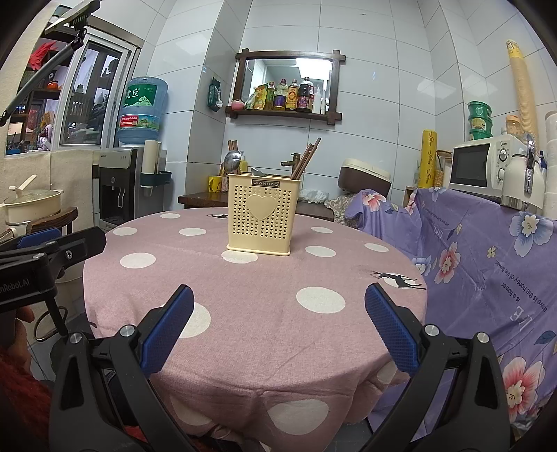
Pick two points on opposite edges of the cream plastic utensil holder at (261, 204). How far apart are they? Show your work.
Actual size ≈ 13.0 cm
Edge pixels: (228, 210), (294, 217)
Size in the image = √((294 − 228)² + (217 − 210)²) = 66 px
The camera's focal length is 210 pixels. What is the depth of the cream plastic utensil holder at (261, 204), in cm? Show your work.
Distance = focal length × actual size / size in the image = 210 × 13.0 / 66 = 41.4 cm
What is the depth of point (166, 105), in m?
1.01
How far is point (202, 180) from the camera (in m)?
1.25
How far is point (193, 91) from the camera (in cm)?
96.5
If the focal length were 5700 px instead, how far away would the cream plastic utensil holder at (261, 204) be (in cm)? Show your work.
Distance = focal length × actual size / size in the image = 5700 × 13.0 / 66 = 1122.7 cm
